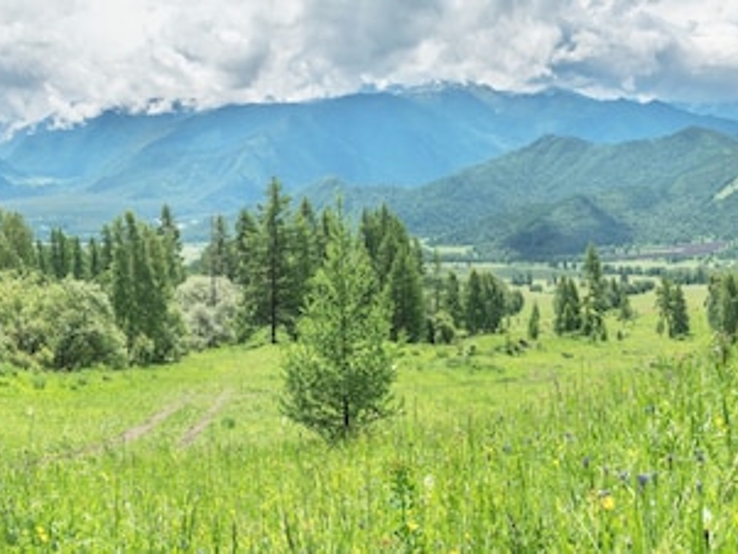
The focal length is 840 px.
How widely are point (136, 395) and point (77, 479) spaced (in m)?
37.3

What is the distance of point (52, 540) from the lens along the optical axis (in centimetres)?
572

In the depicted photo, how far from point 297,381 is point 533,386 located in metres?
30.9

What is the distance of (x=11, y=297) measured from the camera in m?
58.9

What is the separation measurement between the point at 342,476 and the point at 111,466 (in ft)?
14.3

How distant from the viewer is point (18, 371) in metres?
47.5

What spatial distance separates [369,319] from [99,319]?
47.0 metres

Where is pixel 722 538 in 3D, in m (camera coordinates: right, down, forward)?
(0.94, 0.70, 2.28)

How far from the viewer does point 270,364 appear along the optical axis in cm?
6359

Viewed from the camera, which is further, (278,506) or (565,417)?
(565,417)

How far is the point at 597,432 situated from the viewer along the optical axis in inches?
241

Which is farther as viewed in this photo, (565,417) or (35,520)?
(565,417)

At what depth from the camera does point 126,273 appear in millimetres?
70150

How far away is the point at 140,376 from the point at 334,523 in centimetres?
5332

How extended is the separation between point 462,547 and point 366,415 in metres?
14.3

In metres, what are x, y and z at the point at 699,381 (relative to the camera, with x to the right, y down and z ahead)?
(2.79, 0.88, 7.23)

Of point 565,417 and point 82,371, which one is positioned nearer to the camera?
point 565,417

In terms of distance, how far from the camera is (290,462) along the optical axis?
1054 cm

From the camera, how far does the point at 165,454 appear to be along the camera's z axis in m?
12.0

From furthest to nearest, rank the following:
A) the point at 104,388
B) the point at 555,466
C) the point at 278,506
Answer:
the point at 104,388 > the point at 278,506 > the point at 555,466

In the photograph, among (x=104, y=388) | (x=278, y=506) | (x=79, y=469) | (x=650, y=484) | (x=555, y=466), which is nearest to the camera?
(x=650, y=484)

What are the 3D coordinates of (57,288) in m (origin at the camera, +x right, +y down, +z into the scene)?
(-22.73, 0.80, 60.66)

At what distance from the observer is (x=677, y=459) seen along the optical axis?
4.04m
